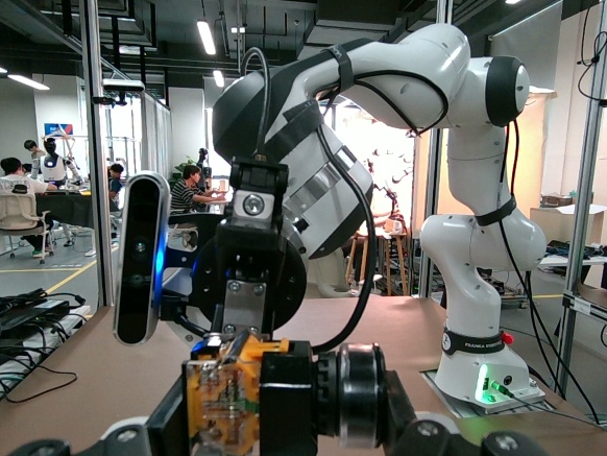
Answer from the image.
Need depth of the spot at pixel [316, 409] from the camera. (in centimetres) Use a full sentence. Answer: From the lens, the spot at pixel [316, 409] is about 13.2 centimetres away.
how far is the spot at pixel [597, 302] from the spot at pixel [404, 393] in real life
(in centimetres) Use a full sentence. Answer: The distance of the spot at pixel [404, 393] from the spot at pixel [597, 302] is about 181.3 centimetres.
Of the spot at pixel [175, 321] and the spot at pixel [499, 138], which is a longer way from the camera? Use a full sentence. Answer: Of the two, the spot at pixel [175, 321] and the spot at pixel [499, 138], the farther is the spot at pixel [499, 138].
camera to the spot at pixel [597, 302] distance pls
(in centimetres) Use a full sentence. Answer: The camera's distance to the spot at pixel [597, 302] comes out to 153.9 centimetres.
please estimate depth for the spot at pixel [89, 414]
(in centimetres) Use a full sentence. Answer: In this image, the depth of the spot at pixel [89, 414] is roughly 79.7 centimetres.
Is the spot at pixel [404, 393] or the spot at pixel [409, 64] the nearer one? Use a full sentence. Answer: In this photo, of the spot at pixel [404, 393] and the spot at pixel [409, 64], the one closer to the camera is the spot at pixel [404, 393].
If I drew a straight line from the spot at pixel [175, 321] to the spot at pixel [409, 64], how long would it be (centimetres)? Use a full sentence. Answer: The actual distance between the spot at pixel [175, 321] and the spot at pixel [409, 64] is close to 42.2 centimetres.
